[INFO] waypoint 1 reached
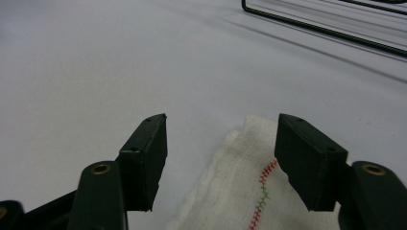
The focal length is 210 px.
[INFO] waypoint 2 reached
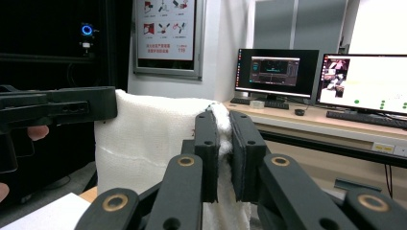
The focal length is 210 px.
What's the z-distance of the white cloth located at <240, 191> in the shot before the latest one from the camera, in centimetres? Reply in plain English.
Along the camera's viewing axis, the white cloth located at <240, 191> in the shot before the latest one is 12.6 cm out.
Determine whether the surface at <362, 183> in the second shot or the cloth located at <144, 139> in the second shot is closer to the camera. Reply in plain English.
Of the surface at <362, 183> in the second shot and the cloth located at <144, 139> in the second shot, the one in front from the camera's view is the cloth located at <144, 139> in the second shot.
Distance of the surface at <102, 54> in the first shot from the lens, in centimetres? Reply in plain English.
The scene depth at the surface at <102, 54> in the first shot is 22.1 cm.
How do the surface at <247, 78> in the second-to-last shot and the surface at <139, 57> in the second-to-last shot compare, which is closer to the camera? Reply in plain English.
Between the surface at <139, 57> in the second-to-last shot and the surface at <247, 78> in the second-to-last shot, the nearer to the camera turns out to be the surface at <247, 78> in the second-to-last shot.
